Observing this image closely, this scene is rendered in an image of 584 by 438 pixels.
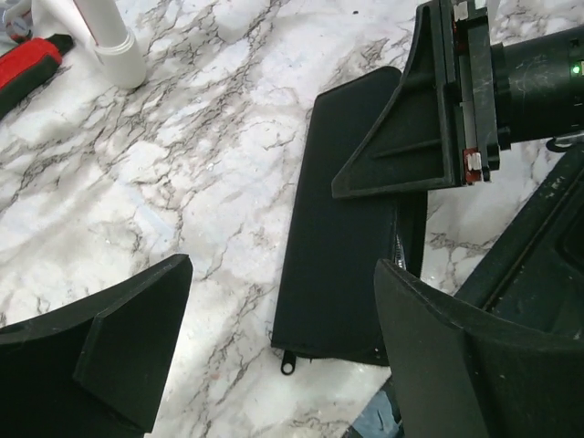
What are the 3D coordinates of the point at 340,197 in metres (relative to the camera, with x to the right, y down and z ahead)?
(0.031, -0.017, 0.242)

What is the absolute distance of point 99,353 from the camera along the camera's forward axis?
0.268 ft

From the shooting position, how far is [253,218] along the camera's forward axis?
0.947ft

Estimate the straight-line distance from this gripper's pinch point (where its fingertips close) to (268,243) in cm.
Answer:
13.5

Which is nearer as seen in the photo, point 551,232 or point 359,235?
point 359,235

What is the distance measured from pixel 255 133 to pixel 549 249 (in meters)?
0.277

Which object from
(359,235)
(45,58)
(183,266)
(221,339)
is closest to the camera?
(183,266)

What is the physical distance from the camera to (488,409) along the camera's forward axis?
0.214ft

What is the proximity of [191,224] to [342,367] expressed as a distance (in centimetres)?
15.8

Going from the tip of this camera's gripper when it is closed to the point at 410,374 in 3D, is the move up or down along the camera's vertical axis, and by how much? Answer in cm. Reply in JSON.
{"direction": "down", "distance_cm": 2.6}

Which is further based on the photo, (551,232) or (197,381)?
(551,232)

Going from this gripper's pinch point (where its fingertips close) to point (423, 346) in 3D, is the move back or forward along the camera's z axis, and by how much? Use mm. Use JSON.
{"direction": "back", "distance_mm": 54}

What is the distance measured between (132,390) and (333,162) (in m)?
0.205

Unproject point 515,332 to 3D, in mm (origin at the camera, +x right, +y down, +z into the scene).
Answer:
(47, 23, 76)

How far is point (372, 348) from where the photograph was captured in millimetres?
203

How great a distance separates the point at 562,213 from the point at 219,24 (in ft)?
1.220

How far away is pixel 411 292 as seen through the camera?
0.346 feet

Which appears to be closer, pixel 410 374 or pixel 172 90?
pixel 410 374

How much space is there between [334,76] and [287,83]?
0.047 metres

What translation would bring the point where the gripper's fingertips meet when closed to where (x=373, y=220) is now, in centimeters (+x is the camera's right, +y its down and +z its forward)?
(5.7, -2.1, 7.8)

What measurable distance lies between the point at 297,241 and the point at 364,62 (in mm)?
208

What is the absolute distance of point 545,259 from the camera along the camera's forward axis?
30.5cm

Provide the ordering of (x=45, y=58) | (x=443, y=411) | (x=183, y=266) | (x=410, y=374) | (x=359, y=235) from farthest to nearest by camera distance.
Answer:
(x=45, y=58)
(x=359, y=235)
(x=183, y=266)
(x=410, y=374)
(x=443, y=411)

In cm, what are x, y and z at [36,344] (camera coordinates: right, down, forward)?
(-4.5, 2.1, 6.2)

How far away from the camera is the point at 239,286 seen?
26.9cm

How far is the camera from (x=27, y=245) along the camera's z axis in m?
0.263

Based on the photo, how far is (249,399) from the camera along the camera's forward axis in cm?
24.5
